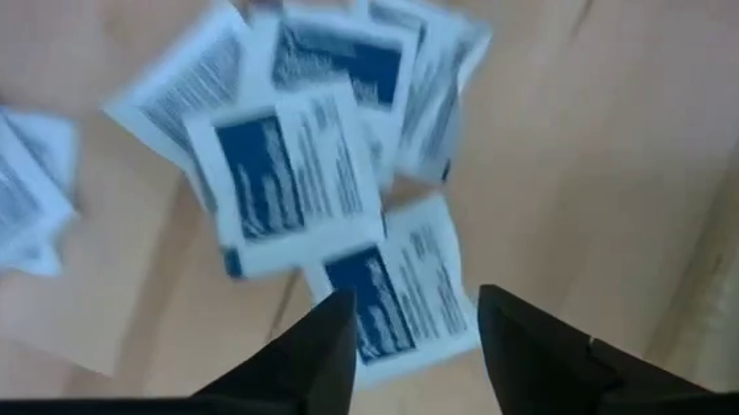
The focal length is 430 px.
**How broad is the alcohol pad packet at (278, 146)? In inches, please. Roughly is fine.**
2 inches

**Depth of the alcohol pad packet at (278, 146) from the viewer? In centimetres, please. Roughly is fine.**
13 centimetres

